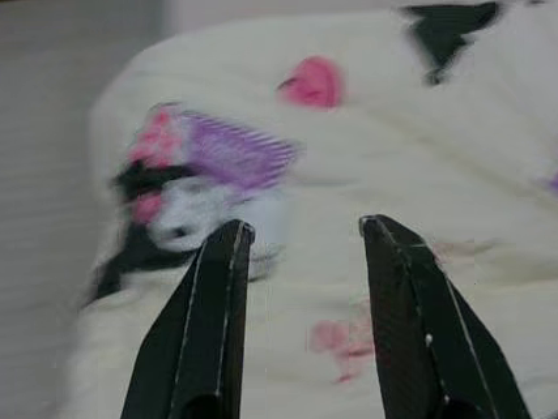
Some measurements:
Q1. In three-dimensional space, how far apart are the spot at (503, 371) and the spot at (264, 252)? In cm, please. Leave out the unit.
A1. 37.0

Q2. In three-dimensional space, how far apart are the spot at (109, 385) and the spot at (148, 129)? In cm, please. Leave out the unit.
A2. 25.3

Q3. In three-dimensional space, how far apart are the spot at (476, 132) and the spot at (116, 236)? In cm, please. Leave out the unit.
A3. 36.3

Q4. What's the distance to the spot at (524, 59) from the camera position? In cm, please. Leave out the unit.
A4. 59.6

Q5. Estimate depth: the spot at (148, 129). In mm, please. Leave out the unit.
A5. 530

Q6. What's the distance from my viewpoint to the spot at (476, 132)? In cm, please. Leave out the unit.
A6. 53.9

